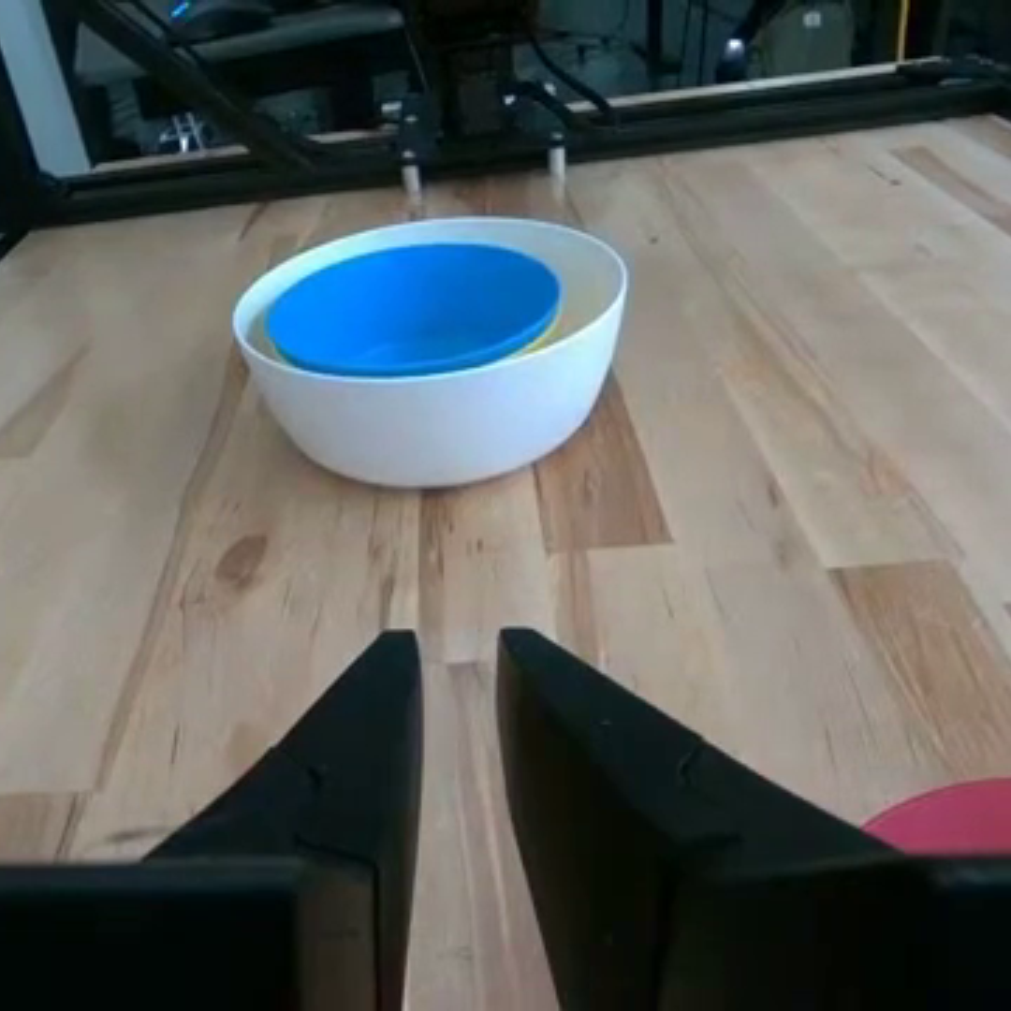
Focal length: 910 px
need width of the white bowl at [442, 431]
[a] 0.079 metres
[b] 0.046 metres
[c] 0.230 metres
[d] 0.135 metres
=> d
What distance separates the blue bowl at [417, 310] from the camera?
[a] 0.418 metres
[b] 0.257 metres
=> a
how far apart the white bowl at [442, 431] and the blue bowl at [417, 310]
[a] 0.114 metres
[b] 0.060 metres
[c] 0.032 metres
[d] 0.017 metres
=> a
